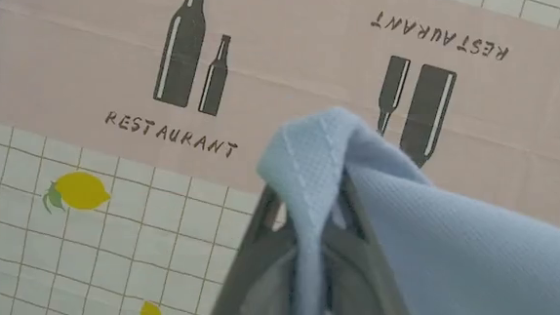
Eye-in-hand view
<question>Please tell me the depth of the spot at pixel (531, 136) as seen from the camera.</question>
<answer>61.7 centimetres.</answer>
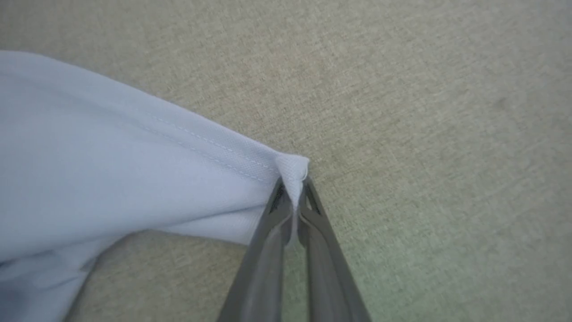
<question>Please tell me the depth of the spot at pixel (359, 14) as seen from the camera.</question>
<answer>11.7 centimetres.</answer>
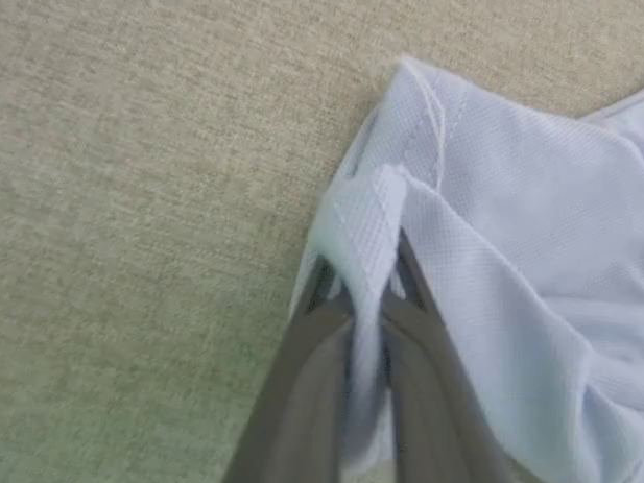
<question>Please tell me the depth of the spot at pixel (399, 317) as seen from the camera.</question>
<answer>7.8 centimetres.</answer>
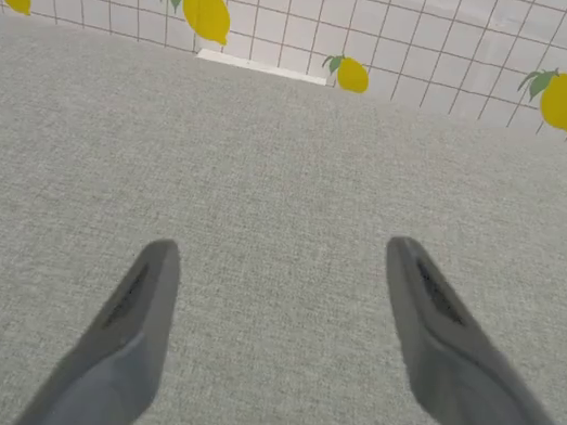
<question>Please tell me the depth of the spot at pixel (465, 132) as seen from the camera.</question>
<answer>36.6 centimetres.</answer>
